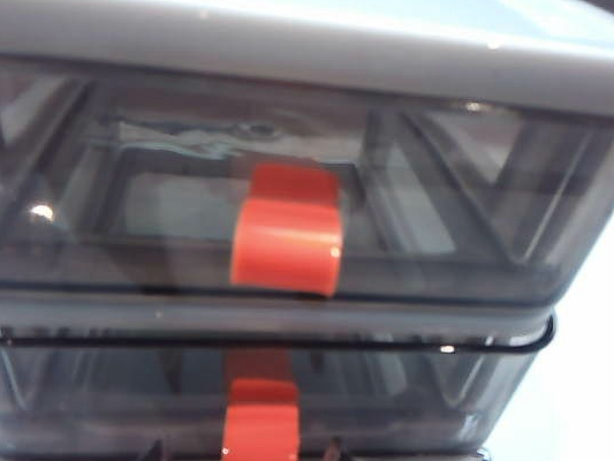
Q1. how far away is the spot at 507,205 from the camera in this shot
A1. 9.5 cm

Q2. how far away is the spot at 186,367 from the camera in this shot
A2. 10.9 cm

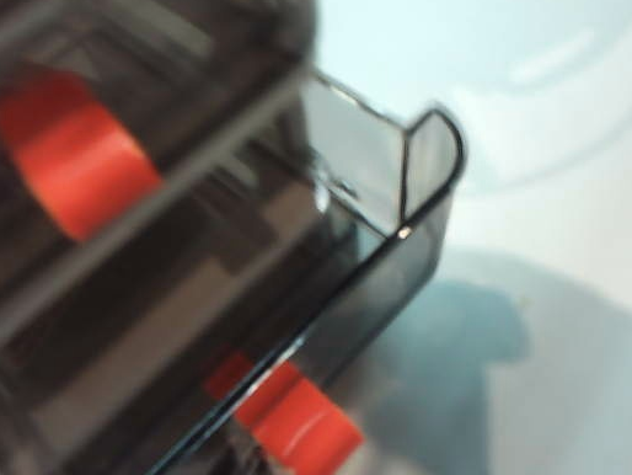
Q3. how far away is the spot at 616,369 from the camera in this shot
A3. 18.5 cm

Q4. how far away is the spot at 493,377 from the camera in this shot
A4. 18.8 cm

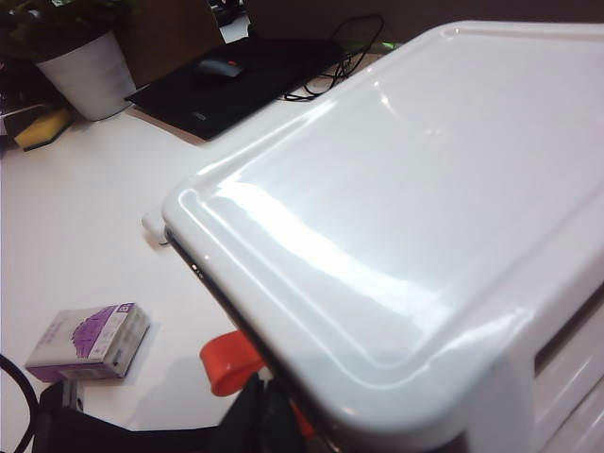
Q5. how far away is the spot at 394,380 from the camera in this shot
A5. 7.8 cm

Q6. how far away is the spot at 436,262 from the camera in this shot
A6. 9.8 cm

